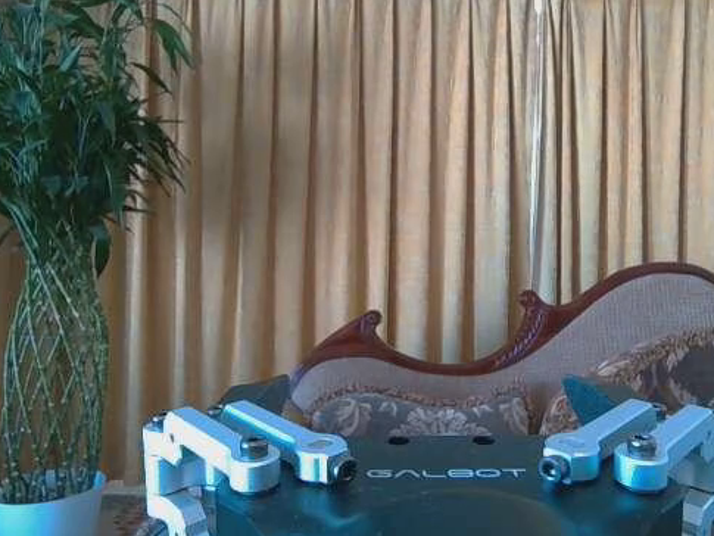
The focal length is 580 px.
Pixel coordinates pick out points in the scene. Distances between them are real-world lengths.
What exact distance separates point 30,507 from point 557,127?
242.8 cm

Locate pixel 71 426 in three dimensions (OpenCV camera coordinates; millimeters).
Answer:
(-942, 523, 1995)

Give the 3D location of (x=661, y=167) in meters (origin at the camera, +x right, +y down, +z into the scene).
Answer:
(1.404, -0.465, 2.558)

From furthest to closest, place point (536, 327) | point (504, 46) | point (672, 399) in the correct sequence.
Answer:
point (504, 46), point (536, 327), point (672, 399)

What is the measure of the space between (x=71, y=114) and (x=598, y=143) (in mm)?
2118

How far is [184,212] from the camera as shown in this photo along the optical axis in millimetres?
2605

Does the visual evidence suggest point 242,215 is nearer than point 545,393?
No

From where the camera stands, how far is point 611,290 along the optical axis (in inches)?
79.72

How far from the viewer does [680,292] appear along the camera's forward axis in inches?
77.60

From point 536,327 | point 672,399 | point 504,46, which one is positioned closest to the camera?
point 672,399

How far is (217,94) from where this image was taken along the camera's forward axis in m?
2.590

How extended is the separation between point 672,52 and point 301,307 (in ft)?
6.787

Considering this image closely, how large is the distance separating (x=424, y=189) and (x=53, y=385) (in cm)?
159.3

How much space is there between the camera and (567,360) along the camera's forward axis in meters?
1.964

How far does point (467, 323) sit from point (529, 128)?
0.917 meters

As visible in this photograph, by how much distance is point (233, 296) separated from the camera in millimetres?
2627

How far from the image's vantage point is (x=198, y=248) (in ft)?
8.553

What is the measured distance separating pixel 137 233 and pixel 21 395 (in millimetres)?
902

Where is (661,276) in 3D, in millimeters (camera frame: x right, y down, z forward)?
(1090, 30, 1996)

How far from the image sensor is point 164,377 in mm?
2614

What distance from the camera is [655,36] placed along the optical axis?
8.385 feet

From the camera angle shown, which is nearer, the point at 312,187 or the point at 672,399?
the point at 672,399
